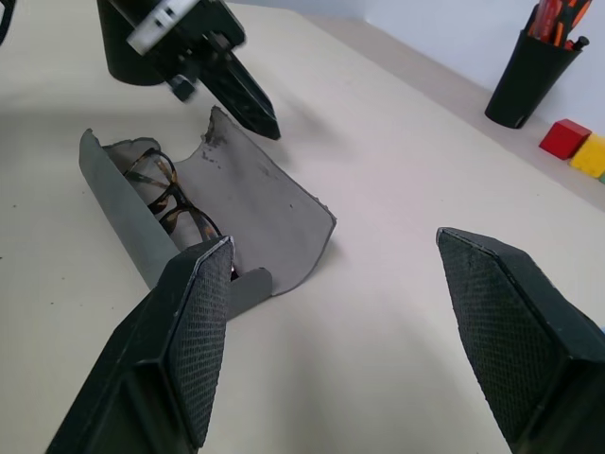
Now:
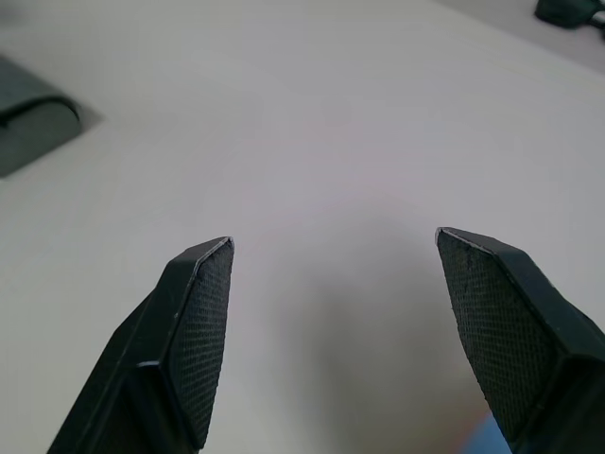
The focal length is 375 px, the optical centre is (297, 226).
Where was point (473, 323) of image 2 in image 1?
on the gripper
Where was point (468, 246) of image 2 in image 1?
on the gripper
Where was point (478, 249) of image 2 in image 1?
on the gripper
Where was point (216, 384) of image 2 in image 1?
on the gripper
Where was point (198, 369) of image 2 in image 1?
on the gripper
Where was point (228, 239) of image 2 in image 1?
on the gripper
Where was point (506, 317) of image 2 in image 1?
on the gripper
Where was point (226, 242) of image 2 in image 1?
on the gripper
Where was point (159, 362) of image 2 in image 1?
on the gripper
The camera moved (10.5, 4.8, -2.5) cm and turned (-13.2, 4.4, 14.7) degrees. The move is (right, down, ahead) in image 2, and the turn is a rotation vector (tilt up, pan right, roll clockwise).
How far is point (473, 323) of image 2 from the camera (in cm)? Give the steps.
Match in image 1: it moves with the camera, so can't triangulate
Depth by eye ≈ 8.0 cm
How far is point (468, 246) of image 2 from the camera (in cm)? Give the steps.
Match in image 1: it moves with the camera, so can't triangulate
Depth by eye ≈ 8.4 cm
